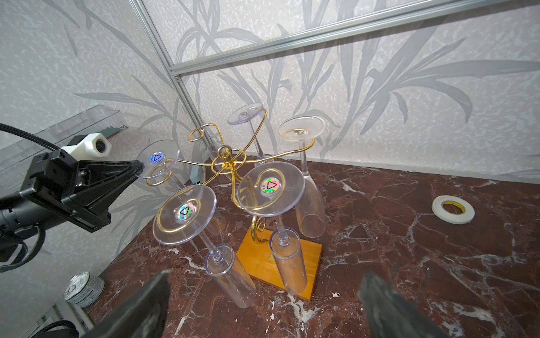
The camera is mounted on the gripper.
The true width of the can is 92 mm.
